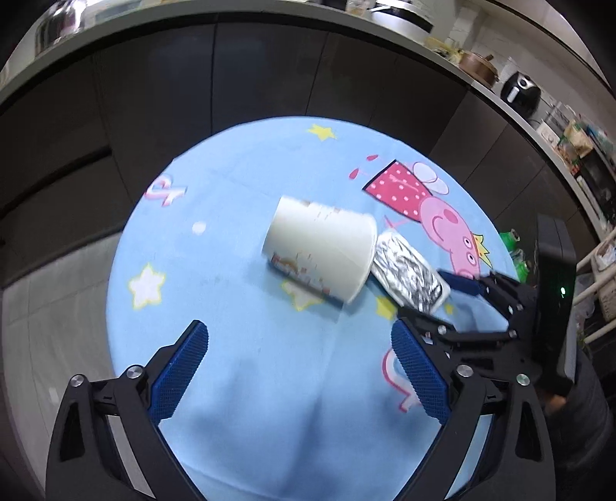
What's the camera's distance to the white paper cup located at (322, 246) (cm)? approximately 17.1 centimeters
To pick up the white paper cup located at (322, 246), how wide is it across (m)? approximately 0.080 meters
